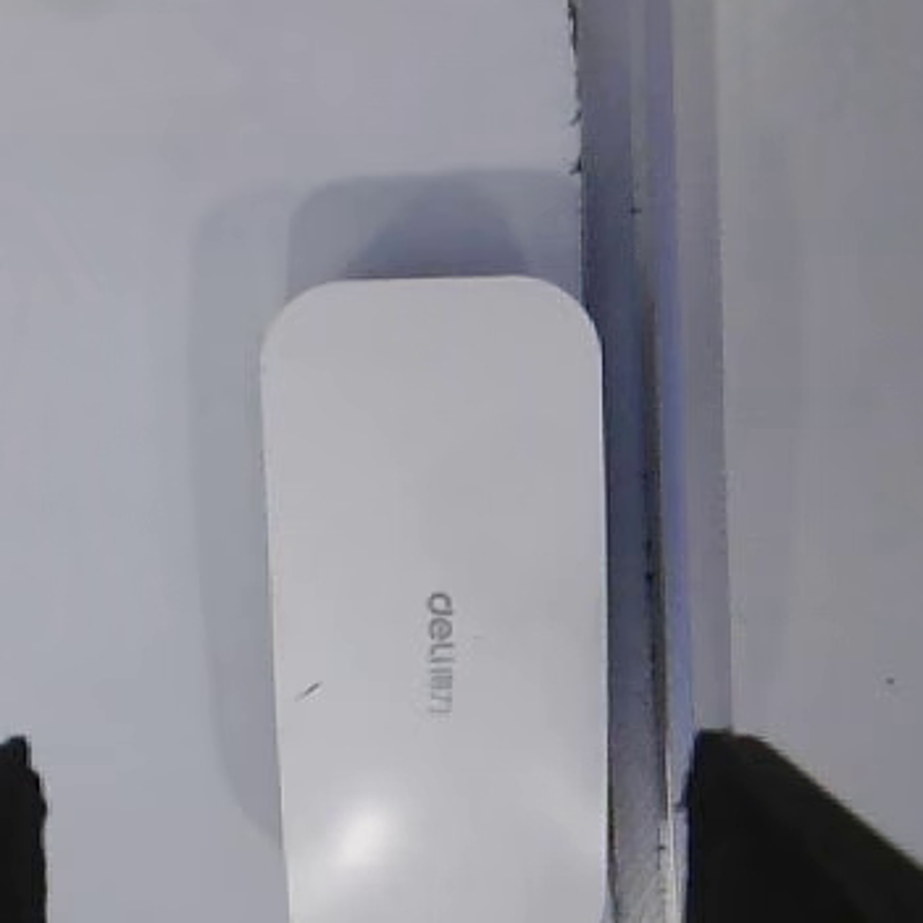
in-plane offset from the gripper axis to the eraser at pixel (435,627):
1.5 cm to the right; 3.8 cm down.
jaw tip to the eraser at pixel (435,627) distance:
11.6 cm.
